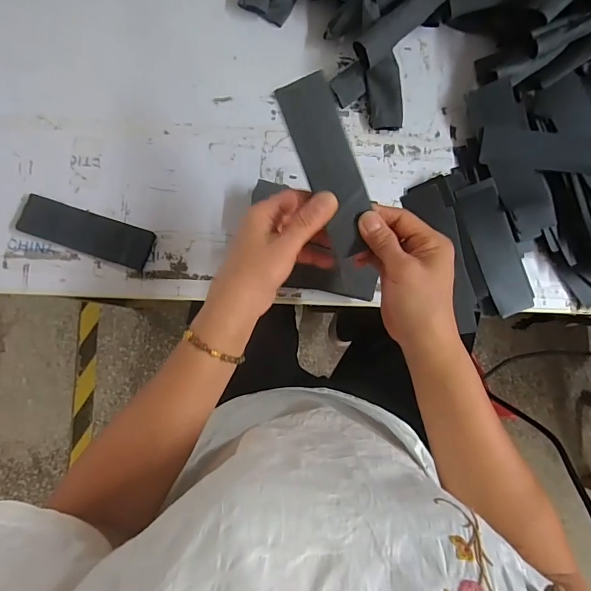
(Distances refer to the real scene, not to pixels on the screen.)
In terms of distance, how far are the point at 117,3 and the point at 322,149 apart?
0.370 meters

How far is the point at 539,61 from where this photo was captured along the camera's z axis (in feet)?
1.508

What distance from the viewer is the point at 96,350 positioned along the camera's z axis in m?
1.215

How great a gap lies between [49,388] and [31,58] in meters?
0.998

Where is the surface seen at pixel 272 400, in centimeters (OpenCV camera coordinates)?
(-2.6, 11.5, 44.4)

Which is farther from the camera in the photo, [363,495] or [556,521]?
[556,521]

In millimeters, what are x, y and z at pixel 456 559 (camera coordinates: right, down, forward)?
(84, 138, 211)

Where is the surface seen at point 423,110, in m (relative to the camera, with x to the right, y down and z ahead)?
(0.160, -0.230, 0.504)

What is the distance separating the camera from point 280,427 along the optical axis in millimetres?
339

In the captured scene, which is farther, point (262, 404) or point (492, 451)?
point (262, 404)

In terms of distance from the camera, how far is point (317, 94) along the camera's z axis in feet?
1.065

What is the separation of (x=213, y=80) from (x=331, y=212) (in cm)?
29.1

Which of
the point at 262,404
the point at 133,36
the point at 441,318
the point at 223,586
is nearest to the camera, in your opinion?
the point at 223,586

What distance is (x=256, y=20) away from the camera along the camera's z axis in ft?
1.649

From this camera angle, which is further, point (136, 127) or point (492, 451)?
point (136, 127)

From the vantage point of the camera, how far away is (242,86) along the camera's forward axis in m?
0.498

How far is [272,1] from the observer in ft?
1.601

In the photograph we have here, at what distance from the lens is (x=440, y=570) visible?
0.207 metres

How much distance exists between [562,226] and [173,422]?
47.2 centimetres

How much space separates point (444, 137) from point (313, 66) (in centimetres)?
18.4

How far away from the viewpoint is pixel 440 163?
498 mm

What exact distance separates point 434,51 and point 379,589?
1.853 feet

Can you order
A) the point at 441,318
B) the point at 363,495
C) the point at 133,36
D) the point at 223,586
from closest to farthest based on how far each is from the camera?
the point at 223,586 < the point at 363,495 < the point at 441,318 < the point at 133,36
